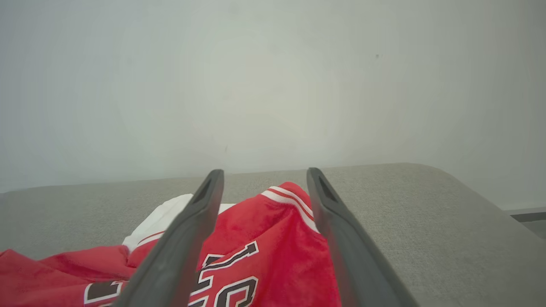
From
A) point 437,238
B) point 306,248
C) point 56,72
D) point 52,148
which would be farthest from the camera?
point 52,148

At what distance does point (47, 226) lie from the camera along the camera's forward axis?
0.320m

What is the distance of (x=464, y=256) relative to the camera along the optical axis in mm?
220

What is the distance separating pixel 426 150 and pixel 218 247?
57.6 centimetres

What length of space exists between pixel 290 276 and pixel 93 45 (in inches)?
25.73

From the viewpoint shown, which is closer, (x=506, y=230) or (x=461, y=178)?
(x=506, y=230)

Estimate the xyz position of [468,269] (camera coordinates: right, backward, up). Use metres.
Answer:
(0.200, -0.207, -0.102)

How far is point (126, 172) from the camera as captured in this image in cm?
60.9

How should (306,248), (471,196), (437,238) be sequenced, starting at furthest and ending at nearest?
(471,196) → (437,238) → (306,248)

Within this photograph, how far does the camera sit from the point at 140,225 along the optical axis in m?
0.282

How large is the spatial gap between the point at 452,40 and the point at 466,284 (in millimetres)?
500

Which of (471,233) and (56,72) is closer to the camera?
(471,233)

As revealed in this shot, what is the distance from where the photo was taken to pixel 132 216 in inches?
12.82

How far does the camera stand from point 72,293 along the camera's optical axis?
0.572ft

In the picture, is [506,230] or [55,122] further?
[55,122]

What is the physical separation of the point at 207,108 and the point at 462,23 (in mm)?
594

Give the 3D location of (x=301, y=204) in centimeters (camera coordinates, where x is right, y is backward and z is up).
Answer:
(2.9, -21.9, -3.6)

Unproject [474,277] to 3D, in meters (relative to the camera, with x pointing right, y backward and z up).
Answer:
(0.199, -0.198, -0.106)

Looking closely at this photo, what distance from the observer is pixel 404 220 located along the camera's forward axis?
0.900 ft

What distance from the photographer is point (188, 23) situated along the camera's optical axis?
0.446 m

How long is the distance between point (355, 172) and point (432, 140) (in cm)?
28.2

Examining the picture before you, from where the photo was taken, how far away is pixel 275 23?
17.33 inches

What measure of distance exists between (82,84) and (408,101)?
2.653 feet
